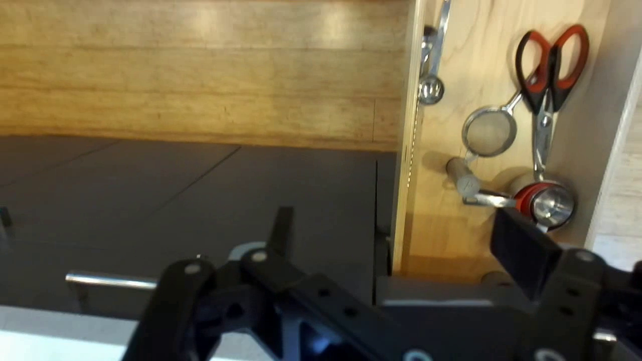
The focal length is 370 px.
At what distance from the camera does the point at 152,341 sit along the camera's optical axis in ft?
0.268

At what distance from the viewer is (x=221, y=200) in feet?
2.497

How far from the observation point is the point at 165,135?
4.316ft

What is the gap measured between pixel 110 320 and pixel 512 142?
1.880 ft

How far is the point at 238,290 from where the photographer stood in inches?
4.37

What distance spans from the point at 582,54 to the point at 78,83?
4.792ft

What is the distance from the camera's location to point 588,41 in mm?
478

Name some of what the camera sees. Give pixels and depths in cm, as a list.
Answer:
- upright grey cylinder [464,177]: 49.9 cm

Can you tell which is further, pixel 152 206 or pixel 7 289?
pixel 152 206

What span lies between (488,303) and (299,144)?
883 mm

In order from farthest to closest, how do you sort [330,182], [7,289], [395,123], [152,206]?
1. [395,123]
2. [330,182]
3. [152,206]
4. [7,289]

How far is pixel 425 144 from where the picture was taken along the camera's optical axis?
0.569m

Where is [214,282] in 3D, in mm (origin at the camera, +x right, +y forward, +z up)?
(-31, 107, -29)

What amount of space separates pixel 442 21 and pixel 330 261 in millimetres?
373

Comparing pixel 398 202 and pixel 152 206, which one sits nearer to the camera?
pixel 398 202

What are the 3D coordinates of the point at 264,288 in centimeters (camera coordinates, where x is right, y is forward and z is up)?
(-1.7, 10.3, -3.0)

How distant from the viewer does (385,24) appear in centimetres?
108.5

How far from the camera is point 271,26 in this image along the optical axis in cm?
113.5
